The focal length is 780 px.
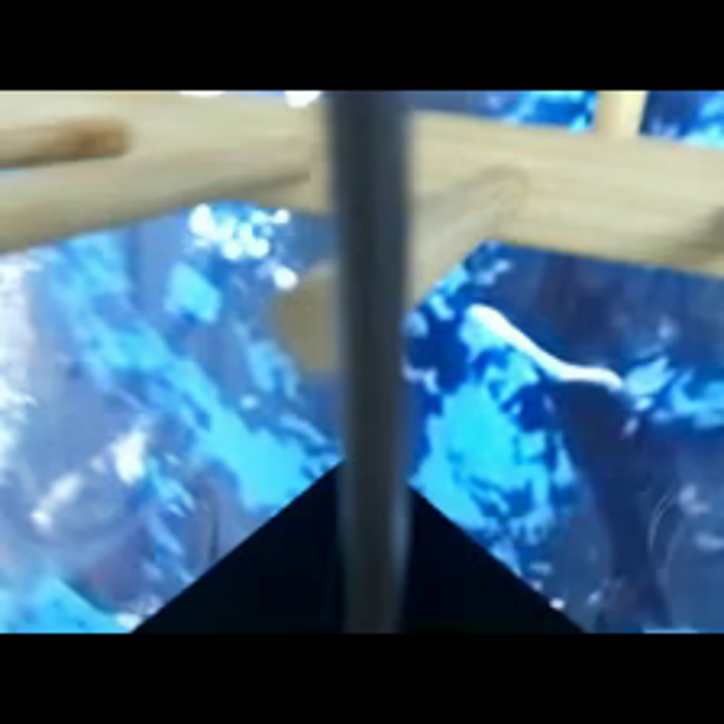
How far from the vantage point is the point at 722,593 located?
180 mm
